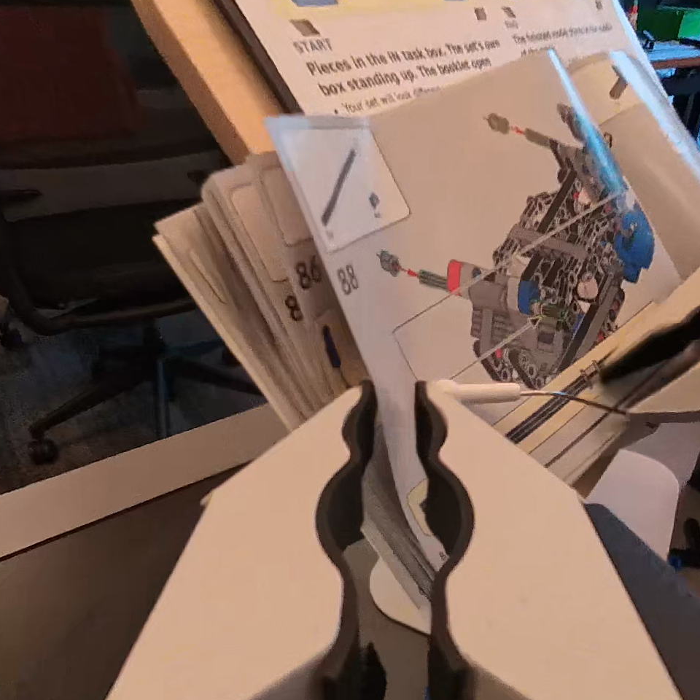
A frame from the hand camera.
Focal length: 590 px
Query: In this picture, how far from the camera is the spot at [347, 190]? Use cm. Number only.
Result: 16.9
Query: In this picture, how far from the camera is the instruction booklet at [464, 236]? Use cm. Number only.
Result: 19.1
Query: In this picture, how far from the camera is the spot at [389, 549]? Use cm. Number only.
Result: 16.1
Query: In this picture, how far from the camera is the spot at [515, 141]? Use cm. Number only.
Result: 21.2
Query: In this picture, how far from the camera is the spot at [447, 193]? Use cm. Number only.
Result: 19.2
Query: In this picture, how far from the camera is the spot at [488, 529]? Use cm. Number only.
Result: 8.4
Query: I need the actual distance from the instruction booklet at [464, 236] to the spot at [389, 549], not the on-screen one. Use cm. Number only.
Result: 10.0
